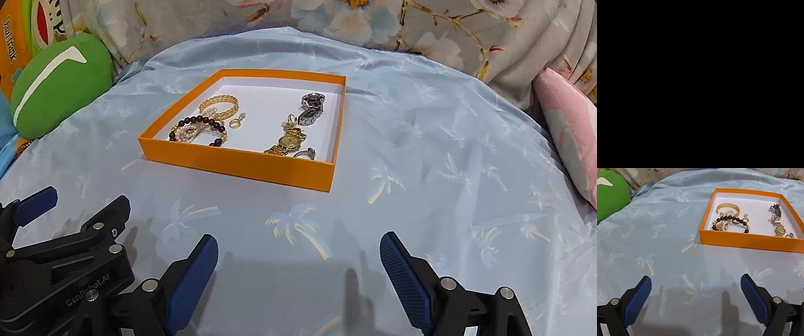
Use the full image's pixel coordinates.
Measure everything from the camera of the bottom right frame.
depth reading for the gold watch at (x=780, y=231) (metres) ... 0.202
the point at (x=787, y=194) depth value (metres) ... 0.285
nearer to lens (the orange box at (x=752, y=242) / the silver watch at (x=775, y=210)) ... orange box
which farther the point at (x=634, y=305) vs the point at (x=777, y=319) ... point at (x=634, y=305)
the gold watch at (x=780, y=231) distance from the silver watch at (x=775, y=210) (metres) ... 0.081
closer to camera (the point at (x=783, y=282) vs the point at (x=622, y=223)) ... point at (x=783, y=282)
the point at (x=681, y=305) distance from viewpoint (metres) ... 0.139
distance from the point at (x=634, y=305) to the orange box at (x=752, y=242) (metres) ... 0.178
